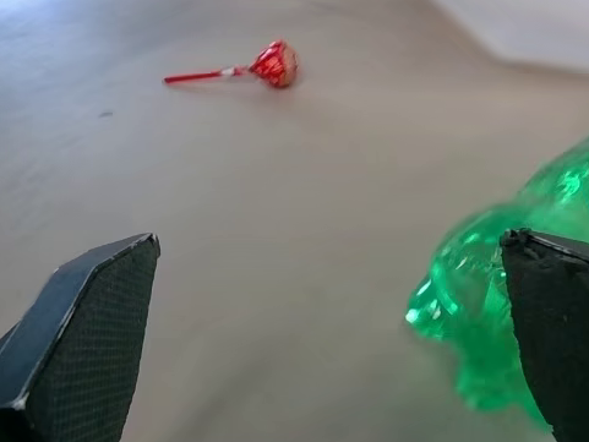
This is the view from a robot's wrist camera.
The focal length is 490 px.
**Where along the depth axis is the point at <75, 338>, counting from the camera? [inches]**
2.6

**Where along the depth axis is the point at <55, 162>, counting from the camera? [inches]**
8.9

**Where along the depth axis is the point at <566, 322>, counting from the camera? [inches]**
3.1

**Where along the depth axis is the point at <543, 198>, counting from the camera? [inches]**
5.3

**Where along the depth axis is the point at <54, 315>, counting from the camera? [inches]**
2.6

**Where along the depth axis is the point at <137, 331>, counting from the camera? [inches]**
3.5

